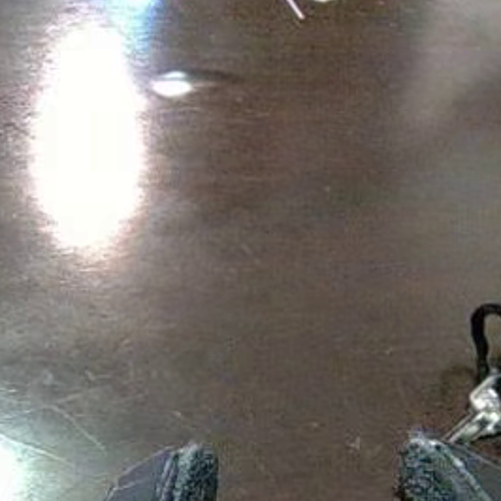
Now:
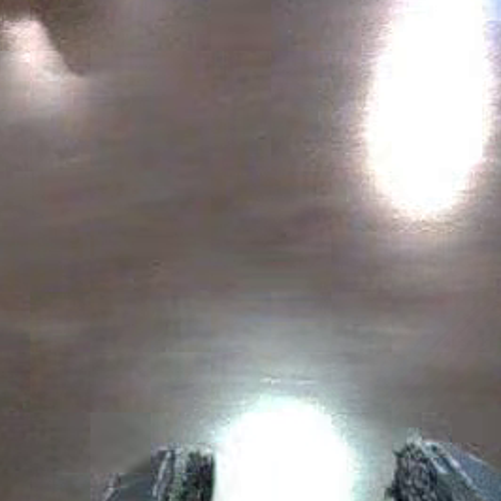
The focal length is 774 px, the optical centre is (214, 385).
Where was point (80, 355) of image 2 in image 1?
out of view
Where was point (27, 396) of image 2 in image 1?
out of view
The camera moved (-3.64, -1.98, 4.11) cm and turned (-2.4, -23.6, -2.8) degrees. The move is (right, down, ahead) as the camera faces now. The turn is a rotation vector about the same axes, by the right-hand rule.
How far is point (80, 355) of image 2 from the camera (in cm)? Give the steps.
Same point in image 1: out of view, so can't triangulate
Estimated depth ~ 21.0 cm
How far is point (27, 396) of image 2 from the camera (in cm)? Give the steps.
Same point in image 1: out of view, so can't triangulate
Estimated depth ~ 20.4 cm
